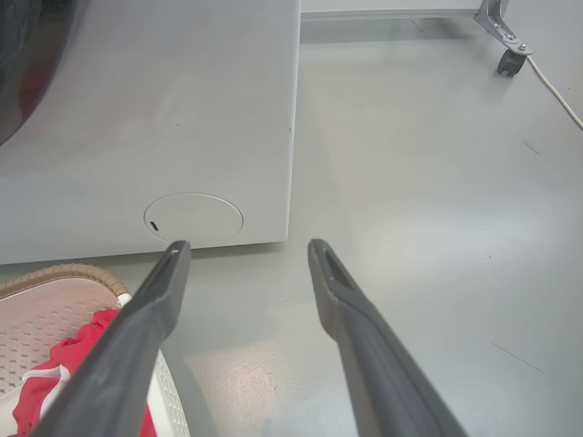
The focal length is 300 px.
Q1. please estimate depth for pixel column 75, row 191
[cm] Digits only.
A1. 28.9

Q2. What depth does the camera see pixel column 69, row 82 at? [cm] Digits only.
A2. 20.9

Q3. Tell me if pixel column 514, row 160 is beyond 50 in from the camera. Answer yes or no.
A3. no

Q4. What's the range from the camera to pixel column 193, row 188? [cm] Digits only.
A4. 31.4

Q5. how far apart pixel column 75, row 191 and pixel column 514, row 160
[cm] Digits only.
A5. 68.0

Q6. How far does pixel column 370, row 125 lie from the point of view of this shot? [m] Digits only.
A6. 0.628

